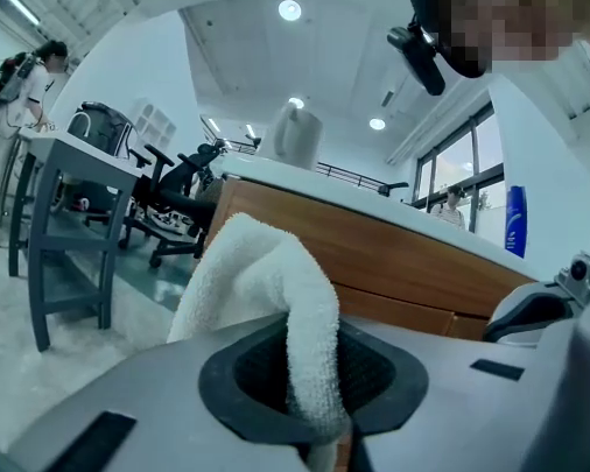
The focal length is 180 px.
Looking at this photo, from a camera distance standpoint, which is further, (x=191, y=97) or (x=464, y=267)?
(x=191, y=97)

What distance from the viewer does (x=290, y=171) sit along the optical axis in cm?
17.3

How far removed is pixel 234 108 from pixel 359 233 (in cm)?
872.0

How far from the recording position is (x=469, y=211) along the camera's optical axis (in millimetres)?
2737

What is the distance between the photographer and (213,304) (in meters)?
0.094

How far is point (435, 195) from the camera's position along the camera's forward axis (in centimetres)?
395.1

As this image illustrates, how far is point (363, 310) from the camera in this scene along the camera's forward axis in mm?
164

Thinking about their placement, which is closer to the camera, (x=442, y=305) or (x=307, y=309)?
(x=307, y=309)

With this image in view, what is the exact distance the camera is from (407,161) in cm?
559.5

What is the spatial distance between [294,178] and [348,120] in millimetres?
7182

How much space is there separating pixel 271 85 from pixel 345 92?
2.704m

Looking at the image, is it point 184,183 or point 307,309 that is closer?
point 307,309

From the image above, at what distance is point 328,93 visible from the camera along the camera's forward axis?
4833 millimetres

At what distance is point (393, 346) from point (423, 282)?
146 mm

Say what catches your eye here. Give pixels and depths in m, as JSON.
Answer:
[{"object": "cloth", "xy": [283, 304], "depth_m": 0.088}]

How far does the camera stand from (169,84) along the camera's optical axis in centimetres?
251.2

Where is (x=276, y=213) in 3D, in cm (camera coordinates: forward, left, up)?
(17.2, 1.8, 2.2)

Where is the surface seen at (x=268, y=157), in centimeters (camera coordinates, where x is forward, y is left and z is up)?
(19.7, 3.2, 9.3)
